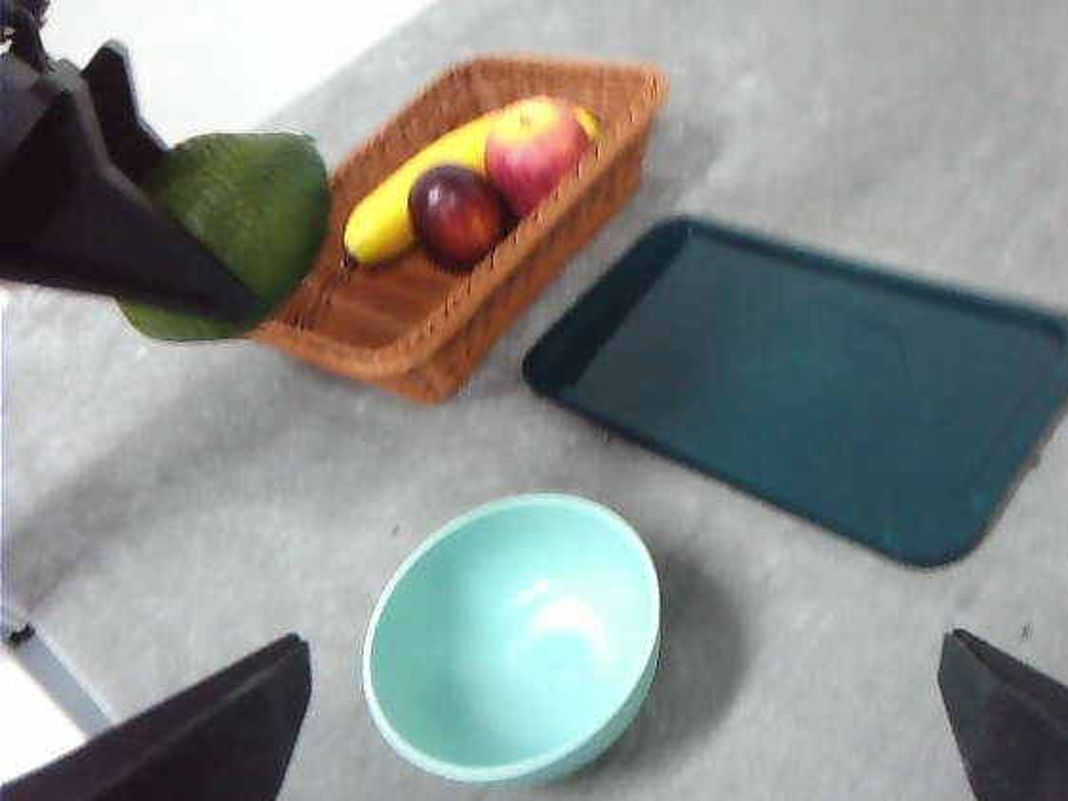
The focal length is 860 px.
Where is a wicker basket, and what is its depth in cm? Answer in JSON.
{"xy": [415, 337], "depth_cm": 44.5}
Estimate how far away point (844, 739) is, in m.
0.330
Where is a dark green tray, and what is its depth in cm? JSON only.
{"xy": [878, 400], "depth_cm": 42.3}
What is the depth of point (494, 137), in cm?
53.4
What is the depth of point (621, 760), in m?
0.347
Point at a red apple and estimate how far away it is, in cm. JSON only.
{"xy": [535, 141], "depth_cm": 51.9}
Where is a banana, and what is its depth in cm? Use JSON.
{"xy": [377, 233], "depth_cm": 55.3}
